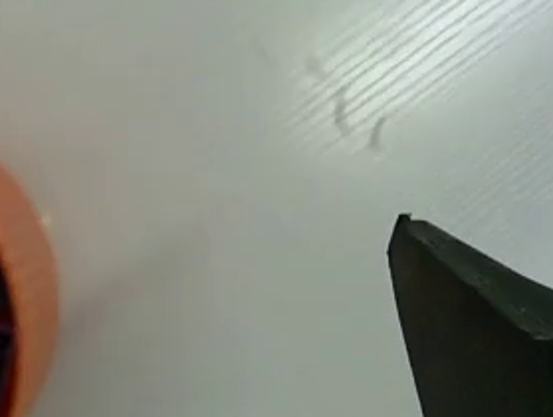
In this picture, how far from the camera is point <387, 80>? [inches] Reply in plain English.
The camera sees point <387, 80> at a depth of 12.3 inches.

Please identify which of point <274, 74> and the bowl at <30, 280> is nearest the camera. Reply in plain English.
Of point <274, 74> and the bowl at <30, 280>, the shallower in depth is the bowl at <30, 280>.

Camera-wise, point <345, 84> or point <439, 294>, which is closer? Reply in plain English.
When point <345, 84> and point <439, 294> are compared by distance to the camera, the closer is point <439, 294>.

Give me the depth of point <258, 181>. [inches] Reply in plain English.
Point <258, 181> is at a depth of 12.2 inches.

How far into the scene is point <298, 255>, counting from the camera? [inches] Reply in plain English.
The depth of point <298, 255> is 12.4 inches.

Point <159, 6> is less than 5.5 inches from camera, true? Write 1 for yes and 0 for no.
0

